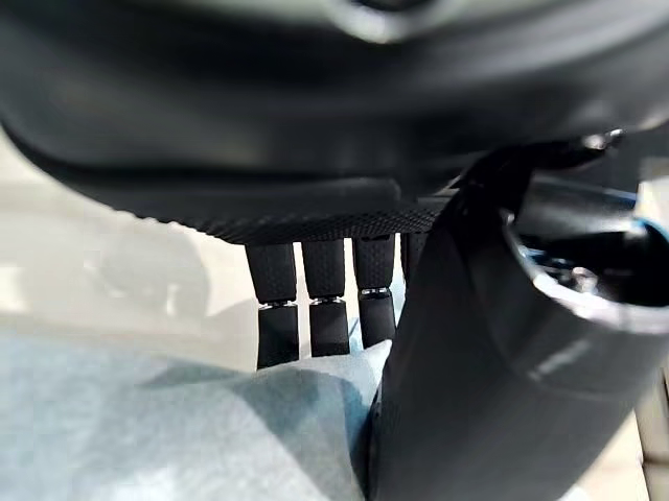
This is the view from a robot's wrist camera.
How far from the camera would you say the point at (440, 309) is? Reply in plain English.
6.6 centimeters.
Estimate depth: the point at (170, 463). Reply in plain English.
I'd say 6.5 centimeters.
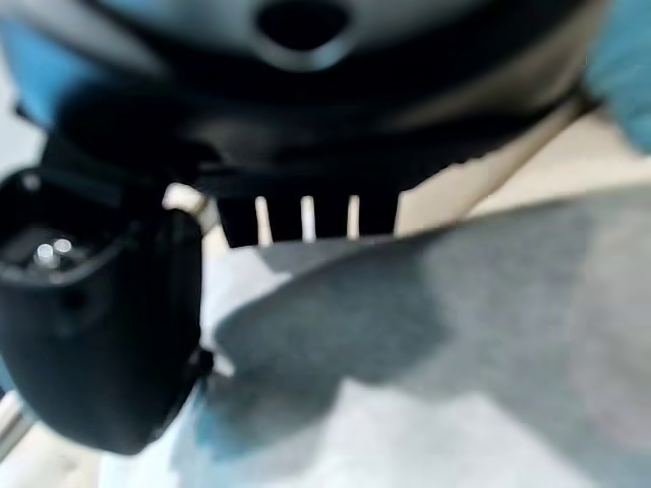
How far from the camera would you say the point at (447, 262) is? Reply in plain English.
10.4 centimeters.
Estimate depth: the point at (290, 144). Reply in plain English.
I'd say 5.5 centimeters.
